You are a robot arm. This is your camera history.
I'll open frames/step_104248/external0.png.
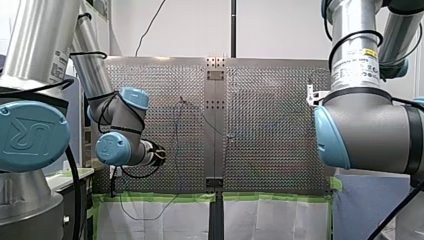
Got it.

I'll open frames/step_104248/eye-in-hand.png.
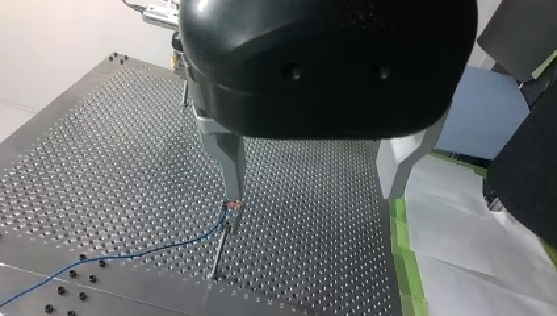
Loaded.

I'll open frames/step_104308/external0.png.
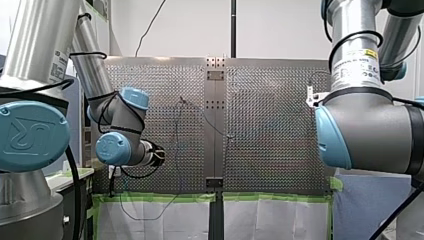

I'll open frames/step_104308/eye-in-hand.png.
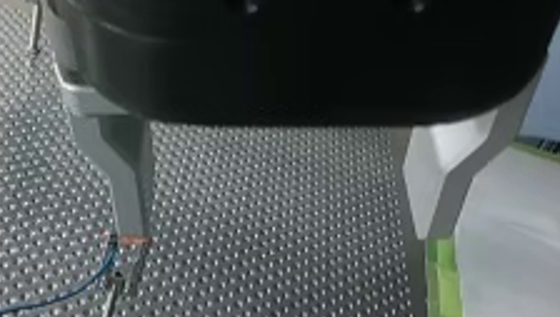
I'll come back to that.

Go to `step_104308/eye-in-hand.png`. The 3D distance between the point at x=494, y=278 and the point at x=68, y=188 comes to 51.5 cm.
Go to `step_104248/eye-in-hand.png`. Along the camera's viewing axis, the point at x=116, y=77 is 103.6 cm out.
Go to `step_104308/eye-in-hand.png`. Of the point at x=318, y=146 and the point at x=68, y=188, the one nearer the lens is the point at x=68, y=188.
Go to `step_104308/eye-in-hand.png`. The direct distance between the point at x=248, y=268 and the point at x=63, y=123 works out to 29.5 cm.
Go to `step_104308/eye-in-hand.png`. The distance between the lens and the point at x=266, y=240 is 85.2 cm.
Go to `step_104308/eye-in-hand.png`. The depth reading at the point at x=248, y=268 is 80.6 cm.
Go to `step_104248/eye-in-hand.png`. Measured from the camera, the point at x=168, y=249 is 66.9 cm away.
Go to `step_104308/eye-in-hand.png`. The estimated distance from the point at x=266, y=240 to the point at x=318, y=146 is 22.8 cm.
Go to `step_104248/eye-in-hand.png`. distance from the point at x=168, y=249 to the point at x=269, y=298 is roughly 18.7 cm
